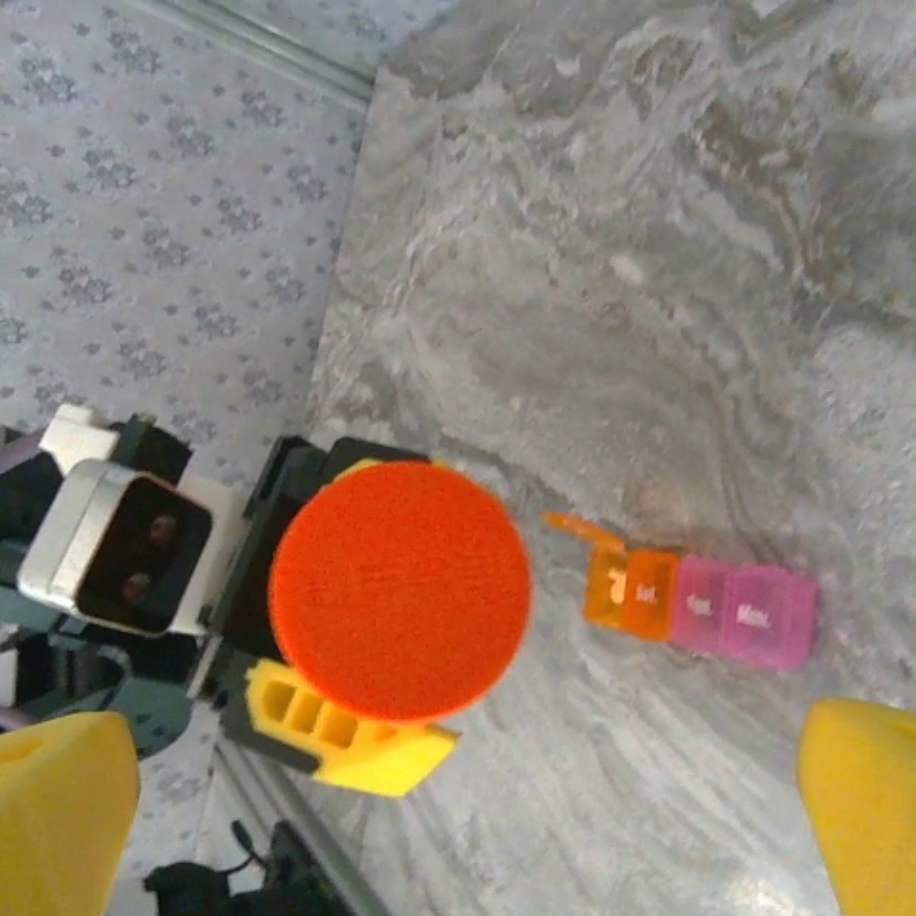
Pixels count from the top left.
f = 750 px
> find the forward offset of the containers at (697, 602) from the fingertips along the gripper's axis
a) 0.113 m
b) 0.197 m
c) 0.065 m
b) 0.197 m
> My fingers vs the containers at (697, 602): how far apart, left to right?
a) left by 0.104 m
b) right by 0.104 m
b) right by 0.104 m
